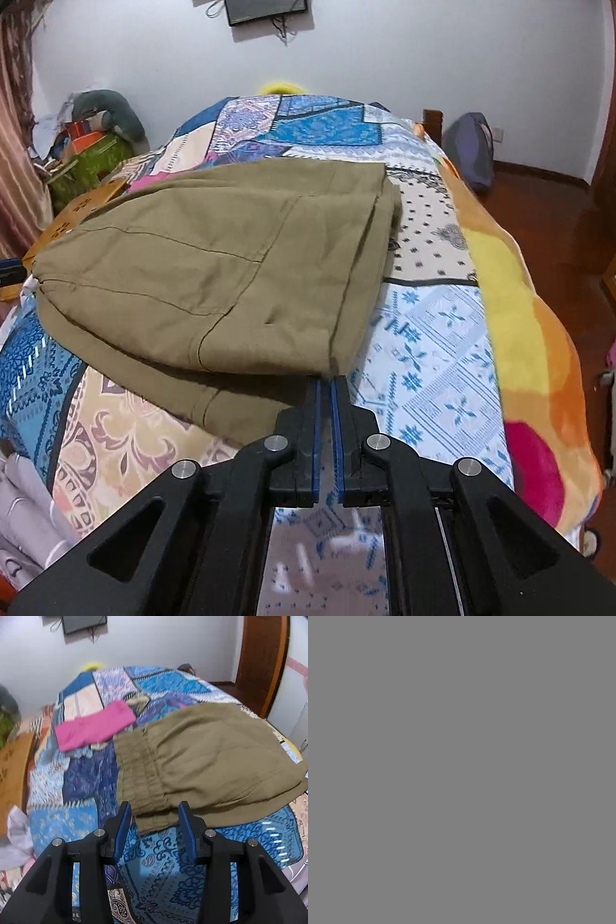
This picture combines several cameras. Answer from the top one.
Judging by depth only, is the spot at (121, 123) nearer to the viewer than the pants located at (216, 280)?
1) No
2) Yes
1
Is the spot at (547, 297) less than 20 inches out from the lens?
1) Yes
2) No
2
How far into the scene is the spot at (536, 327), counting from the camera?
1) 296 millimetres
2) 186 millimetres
2
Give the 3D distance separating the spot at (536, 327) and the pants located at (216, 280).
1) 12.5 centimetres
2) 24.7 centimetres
2
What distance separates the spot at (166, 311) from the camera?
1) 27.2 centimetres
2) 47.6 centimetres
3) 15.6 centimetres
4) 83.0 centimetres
3
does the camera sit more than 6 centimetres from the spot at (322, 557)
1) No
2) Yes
2
